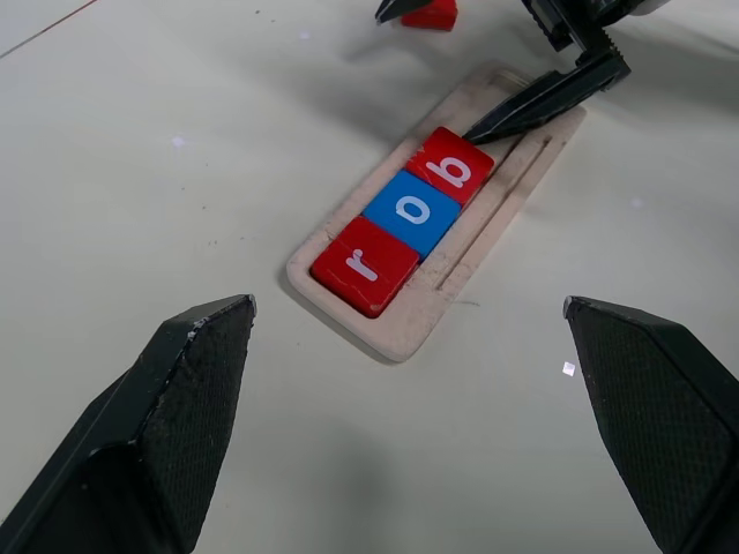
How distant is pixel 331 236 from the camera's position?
0.18 metres

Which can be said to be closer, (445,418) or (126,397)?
(126,397)

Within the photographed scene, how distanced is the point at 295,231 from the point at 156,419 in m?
0.13

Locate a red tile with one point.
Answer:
(431, 15)

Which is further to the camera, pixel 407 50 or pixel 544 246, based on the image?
pixel 407 50

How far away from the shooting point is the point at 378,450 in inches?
5.89

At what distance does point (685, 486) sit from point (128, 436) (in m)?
0.08

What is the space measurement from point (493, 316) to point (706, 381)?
115mm

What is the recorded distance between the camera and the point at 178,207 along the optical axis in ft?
0.58

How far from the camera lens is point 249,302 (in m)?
0.10

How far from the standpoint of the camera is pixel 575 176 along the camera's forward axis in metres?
0.21

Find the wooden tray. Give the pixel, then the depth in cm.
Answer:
(509, 162), 21.2 cm

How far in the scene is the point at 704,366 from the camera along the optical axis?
6.6cm

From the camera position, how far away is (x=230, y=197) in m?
0.18

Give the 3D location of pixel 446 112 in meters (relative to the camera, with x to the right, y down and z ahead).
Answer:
(0.038, -0.081, 0.221)

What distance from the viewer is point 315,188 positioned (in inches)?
7.61

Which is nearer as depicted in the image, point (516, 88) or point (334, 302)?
point (334, 302)

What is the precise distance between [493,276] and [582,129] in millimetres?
101

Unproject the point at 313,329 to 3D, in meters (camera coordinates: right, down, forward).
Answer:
(-0.020, 0.019, 0.167)
